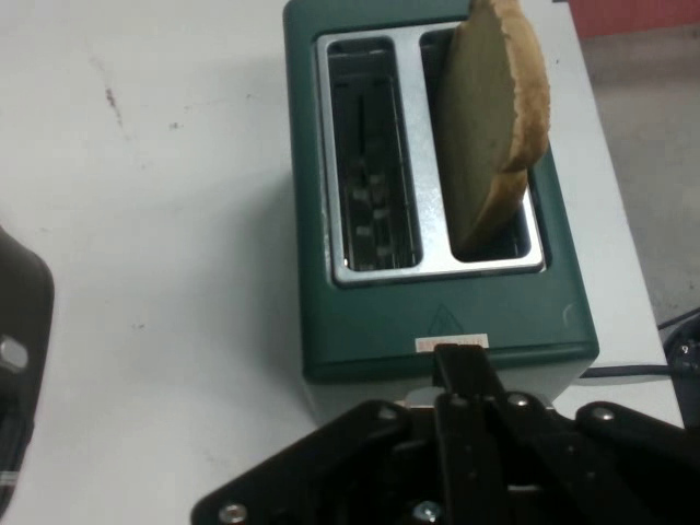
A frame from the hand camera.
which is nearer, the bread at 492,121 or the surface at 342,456 the surface at 342,456
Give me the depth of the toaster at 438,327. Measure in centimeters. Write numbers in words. twenty-eight centimetres
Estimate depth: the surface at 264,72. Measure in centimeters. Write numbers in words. fifty-five centimetres
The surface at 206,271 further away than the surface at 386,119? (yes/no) yes
